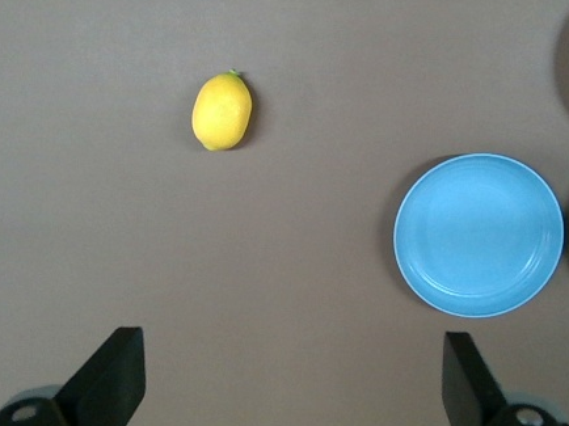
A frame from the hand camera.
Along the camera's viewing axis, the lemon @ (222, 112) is 55 cm out.
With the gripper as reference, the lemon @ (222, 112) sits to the left.
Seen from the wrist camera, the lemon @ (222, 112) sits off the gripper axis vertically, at 8 cm up.
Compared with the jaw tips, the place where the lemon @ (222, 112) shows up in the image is higher.
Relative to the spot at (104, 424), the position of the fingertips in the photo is higher.
